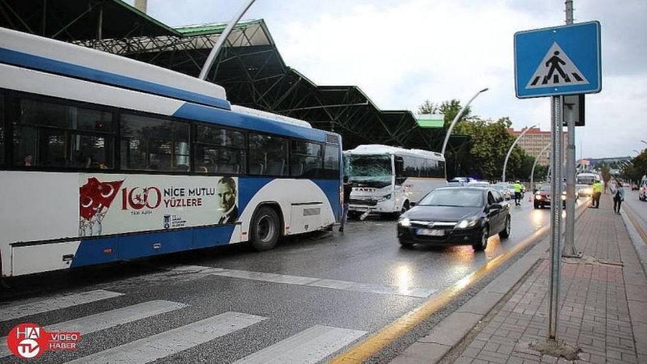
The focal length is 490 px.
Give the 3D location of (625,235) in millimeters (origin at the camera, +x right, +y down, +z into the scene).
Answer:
(8688, 1549, 14125)

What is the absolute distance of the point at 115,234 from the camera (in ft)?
23.4

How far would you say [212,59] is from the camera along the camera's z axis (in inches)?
595

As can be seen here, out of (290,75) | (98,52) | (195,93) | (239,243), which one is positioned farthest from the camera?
(290,75)

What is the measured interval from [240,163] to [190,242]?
203 cm

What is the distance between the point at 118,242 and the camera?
7.16 metres

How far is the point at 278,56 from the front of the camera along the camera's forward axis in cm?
2275

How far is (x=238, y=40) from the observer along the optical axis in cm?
2119

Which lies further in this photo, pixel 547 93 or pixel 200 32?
pixel 200 32

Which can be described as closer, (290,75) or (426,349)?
(426,349)

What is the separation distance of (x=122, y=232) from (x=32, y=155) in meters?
1.68

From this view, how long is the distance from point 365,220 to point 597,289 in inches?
527

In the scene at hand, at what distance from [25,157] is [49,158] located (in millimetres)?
299

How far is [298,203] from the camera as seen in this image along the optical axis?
1165 centimetres

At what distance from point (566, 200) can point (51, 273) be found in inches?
372

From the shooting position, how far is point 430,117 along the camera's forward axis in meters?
61.6

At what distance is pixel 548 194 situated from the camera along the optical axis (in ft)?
98.0

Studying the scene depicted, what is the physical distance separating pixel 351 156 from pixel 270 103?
370 inches

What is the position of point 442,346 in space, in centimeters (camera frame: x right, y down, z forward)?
(106, 147, 441)

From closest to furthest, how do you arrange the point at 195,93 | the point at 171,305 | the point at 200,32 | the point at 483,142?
the point at 171,305
the point at 195,93
the point at 200,32
the point at 483,142

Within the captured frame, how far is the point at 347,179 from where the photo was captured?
20.3 metres

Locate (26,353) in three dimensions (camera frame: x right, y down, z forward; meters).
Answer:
(-2.60, 1.50, 4.29)

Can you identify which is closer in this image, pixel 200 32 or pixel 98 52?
pixel 98 52
